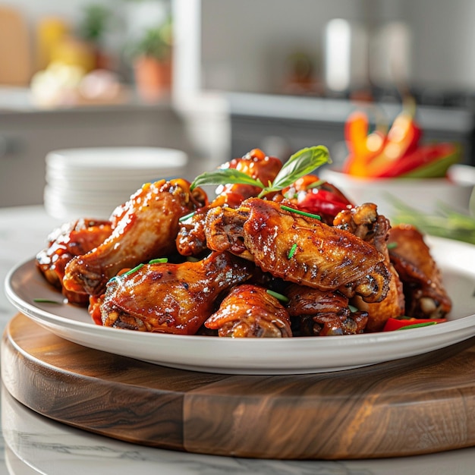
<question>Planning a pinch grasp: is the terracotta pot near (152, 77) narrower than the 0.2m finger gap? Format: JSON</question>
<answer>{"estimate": true}</answer>
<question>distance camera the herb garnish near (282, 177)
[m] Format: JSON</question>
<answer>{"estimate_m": 0.659}</answer>
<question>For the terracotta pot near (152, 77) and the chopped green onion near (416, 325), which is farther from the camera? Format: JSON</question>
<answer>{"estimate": "terracotta pot"}</answer>
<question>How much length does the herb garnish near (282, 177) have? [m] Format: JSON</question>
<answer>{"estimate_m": 0.078}</answer>
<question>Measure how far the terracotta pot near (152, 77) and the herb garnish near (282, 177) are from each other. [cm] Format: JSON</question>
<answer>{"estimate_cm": 187.4}</answer>
